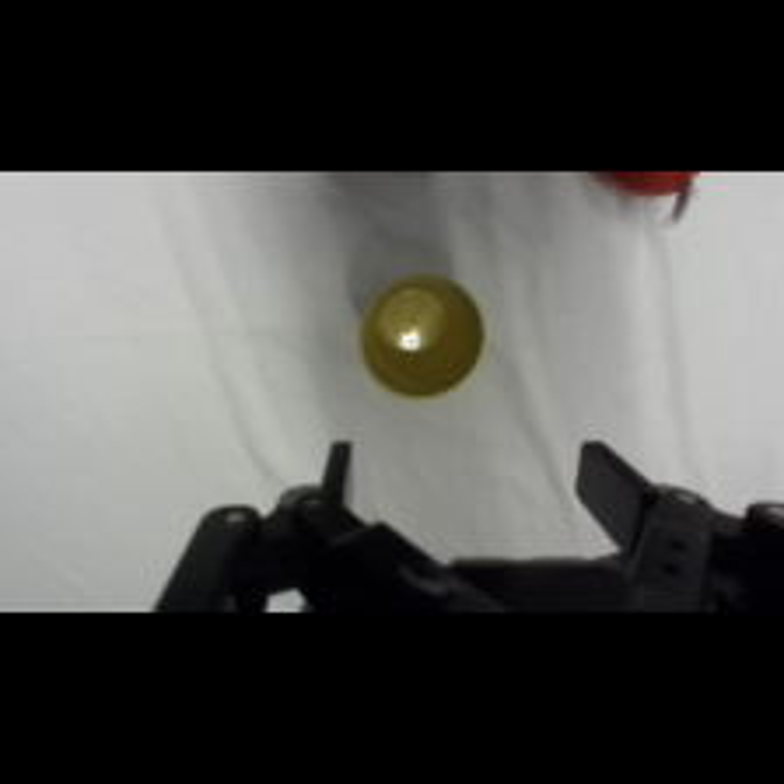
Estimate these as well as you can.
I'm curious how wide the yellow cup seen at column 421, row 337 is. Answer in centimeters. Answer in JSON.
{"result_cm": 9.5}

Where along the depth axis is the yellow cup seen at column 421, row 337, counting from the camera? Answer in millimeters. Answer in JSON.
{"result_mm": 338}

